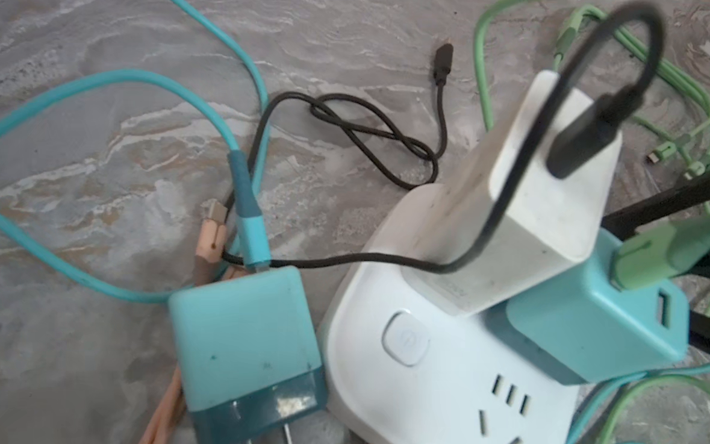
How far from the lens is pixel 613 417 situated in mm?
184

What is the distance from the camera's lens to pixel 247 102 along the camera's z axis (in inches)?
7.50

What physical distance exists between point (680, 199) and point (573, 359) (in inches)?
4.02

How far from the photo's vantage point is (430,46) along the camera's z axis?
24.5 centimetres

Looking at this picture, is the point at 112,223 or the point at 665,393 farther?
the point at 665,393

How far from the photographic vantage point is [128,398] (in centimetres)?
13.2

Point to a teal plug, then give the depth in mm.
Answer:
(591, 320), 116 mm

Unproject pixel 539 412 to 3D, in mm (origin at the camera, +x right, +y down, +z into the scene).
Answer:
(68, 66, 143)

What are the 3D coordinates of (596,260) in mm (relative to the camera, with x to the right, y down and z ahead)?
(69, 11, 113)

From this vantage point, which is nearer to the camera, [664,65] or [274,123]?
[274,123]

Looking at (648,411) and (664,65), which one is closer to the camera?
(648,411)

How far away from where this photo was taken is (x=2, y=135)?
0.153 m

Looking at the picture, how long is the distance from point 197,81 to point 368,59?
0.292 feet

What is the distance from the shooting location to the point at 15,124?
0.510 ft

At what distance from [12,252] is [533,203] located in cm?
16.5

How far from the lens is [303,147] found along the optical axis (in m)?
0.191

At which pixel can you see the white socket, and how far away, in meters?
(453, 408), 0.134 meters

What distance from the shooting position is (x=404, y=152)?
0.209 meters

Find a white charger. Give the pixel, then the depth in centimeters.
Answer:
(516, 214), 9.9 centimeters
